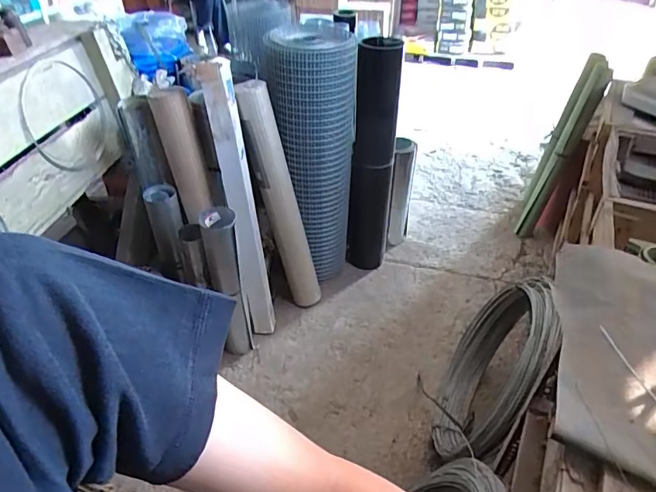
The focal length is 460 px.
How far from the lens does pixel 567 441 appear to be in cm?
46.0

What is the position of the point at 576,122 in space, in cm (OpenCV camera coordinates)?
(108.5, -53.8, 202.1)

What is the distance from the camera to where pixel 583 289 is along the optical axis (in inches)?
25.36

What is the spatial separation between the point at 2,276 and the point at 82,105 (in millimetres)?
1674

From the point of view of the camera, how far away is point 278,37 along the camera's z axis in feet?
5.86

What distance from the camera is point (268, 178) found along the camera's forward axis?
68.33 inches

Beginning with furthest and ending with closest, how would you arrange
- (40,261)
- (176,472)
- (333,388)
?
(333,388), (176,472), (40,261)

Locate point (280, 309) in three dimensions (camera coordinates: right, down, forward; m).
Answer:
(-0.202, 0.268, 1.966)

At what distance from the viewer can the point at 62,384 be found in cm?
19.3

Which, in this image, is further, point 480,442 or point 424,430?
point 424,430

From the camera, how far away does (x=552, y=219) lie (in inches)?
91.41

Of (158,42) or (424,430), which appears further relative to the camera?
(158,42)

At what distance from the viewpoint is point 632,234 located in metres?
1.21

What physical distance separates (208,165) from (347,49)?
0.62m

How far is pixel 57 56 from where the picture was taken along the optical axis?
65.94 inches

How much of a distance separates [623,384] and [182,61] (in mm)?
2018

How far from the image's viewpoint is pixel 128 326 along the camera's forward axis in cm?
22.7

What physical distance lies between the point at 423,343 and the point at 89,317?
1.74 meters

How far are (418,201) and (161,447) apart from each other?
255.5 centimetres

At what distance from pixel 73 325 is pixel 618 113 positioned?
1945mm

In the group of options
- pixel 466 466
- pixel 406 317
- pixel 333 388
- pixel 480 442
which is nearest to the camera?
pixel 466 466

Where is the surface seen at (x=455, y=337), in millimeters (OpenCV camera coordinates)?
(522, 376, 1901)
